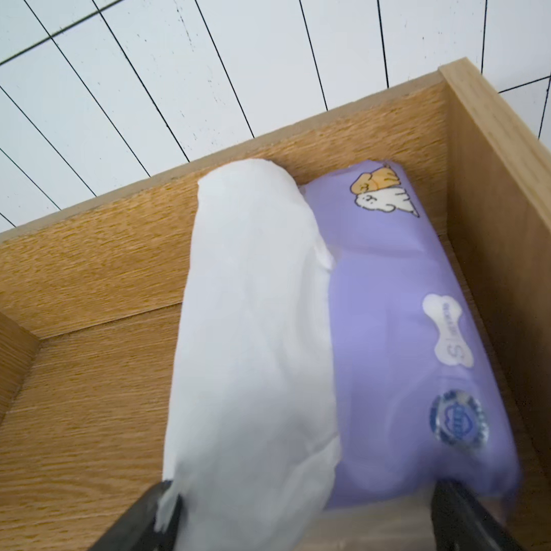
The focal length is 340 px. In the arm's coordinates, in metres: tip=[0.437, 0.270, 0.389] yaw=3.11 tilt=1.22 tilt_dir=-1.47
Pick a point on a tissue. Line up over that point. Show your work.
Tissue: at (254, 343)
Spot straight below the gripper: (311, 500)
Error right in the image ≈ -0.008 m
Error up in the image ≈ 0.032 m
Image right, in the arm's axes = (cos(yaw), sin(yaw)) = (cos(3.11), sin(3.11)) = (-1.000, 0.032)
Image up, in the arm's axes = (-sin(yaw), cos(yaw)) = (-0.032, -1.000)
Move = error right × image right + error up × image up = -0.008 × (-1.000, 0.032) + 0.032 × (-0.032, -1.000) = (0.007, -0.032) m
New position = tip + move = (0.437, 0.270) + (0.007, -0.032) = (0.444, 0.238) m
Length of the move = √(0.007² + (-0.032)²) = 0.033 m
Lined up already (within 0.02 m)? 0.033 ≥ 0.02, so no
